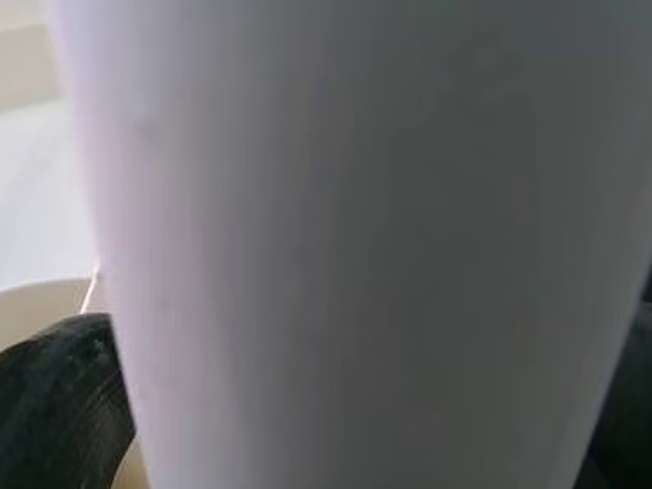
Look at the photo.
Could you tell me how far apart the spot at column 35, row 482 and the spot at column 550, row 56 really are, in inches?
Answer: 2.2in
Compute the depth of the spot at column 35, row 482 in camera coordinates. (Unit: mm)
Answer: 61mm
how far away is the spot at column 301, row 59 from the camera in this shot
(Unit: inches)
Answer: 1.6in
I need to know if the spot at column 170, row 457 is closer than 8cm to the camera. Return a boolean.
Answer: True
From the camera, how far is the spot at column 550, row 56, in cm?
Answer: 4.1cm
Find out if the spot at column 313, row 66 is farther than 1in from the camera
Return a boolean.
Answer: True
